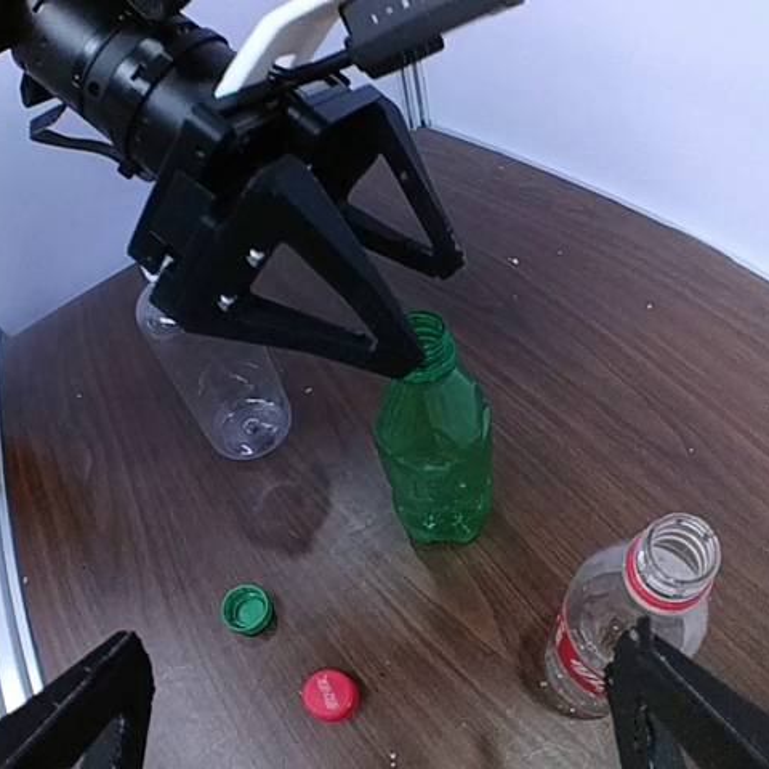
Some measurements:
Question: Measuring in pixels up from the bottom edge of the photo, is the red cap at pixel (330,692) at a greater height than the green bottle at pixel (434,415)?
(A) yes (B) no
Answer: B

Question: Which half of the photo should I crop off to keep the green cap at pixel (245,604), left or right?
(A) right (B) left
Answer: A

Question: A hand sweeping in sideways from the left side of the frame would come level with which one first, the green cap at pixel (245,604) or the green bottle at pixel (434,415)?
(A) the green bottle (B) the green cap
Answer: B

